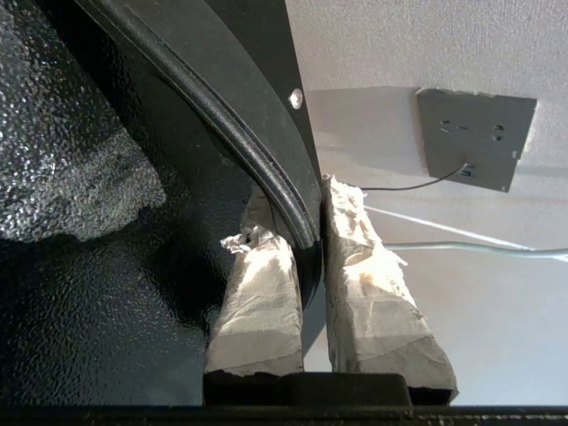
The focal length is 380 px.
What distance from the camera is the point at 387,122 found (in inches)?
15.03

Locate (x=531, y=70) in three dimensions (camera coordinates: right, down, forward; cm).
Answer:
(17.3, -10.0, 26.4)

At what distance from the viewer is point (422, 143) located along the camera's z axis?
0.395 m

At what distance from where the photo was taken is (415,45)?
0.912 feet

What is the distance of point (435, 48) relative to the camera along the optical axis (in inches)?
10.84

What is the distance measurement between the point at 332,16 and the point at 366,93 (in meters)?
0.091

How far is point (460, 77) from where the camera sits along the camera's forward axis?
0.962 feet

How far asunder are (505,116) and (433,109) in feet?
0.186

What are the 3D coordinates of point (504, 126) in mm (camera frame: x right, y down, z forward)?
(190, -74, 324)

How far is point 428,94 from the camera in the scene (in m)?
0.319

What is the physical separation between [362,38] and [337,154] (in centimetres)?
20.6

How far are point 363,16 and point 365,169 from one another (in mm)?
246

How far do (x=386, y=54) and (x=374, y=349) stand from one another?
0.275 metres

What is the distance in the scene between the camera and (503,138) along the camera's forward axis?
0.338 metres

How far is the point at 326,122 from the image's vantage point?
420 millimetres

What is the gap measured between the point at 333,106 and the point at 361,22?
11.9 cm

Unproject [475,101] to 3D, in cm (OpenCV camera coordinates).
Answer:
(15.7, -9.1, 30.8)

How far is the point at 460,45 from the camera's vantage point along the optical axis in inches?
10.41
